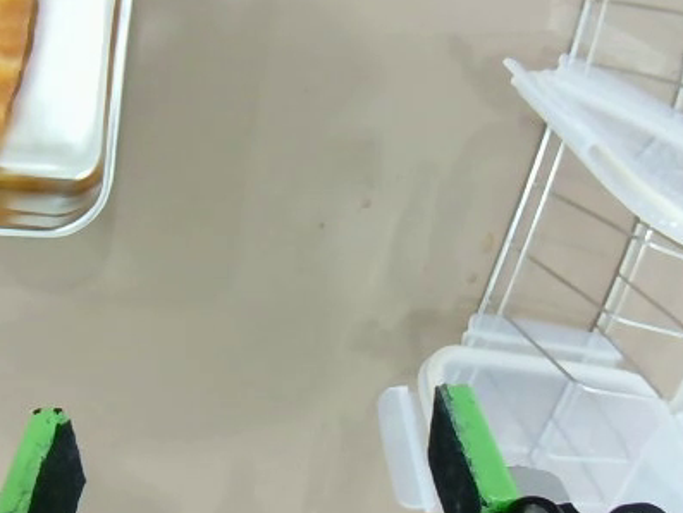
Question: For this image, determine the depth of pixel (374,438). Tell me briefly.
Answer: Pixel (374,438) has a depth from the camera of 14.9in.

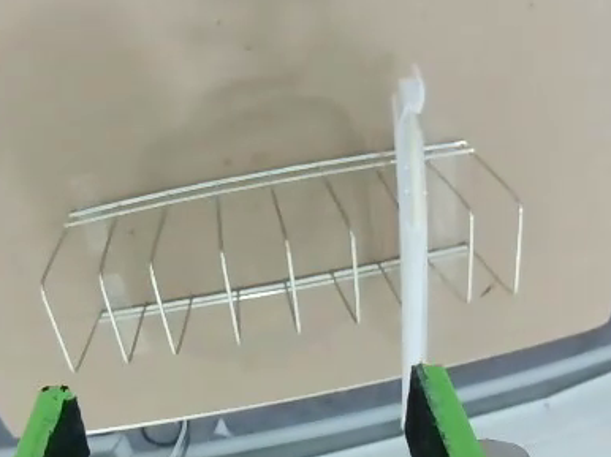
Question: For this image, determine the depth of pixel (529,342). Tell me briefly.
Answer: Pixel (529,342) has a depth from the camera of 19.4in.

